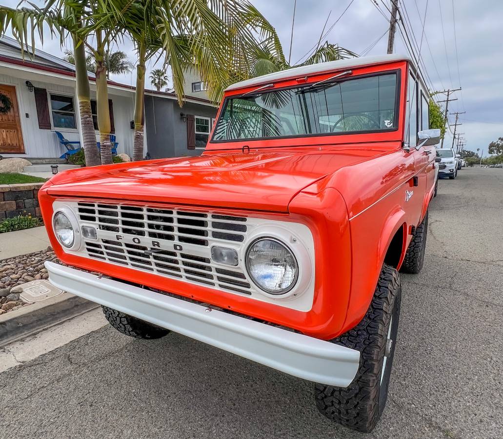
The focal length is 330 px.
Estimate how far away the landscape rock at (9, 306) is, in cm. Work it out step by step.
Endpoints: (1, 309), (15, 302)
Physical size: about 13.0 cm
Apparent size = sqrt((15 - 1)^2 + (309 - 302)^2) = 16 px
Depth = focal length * physical size / apparent size = 330 * 13.0 / 16 = 268.1 cm
